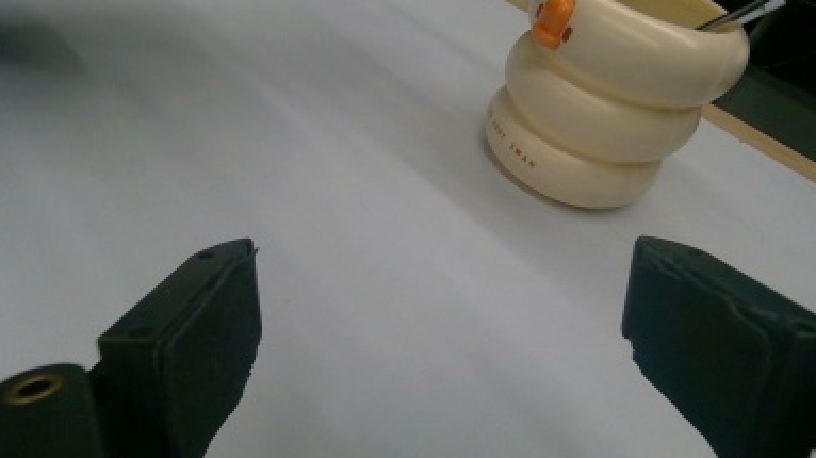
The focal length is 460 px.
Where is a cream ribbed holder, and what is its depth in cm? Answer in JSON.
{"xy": [616, 71], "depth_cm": 19.6}
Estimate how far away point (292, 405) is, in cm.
15.2
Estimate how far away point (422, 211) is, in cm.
22.9
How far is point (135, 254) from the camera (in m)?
0.176
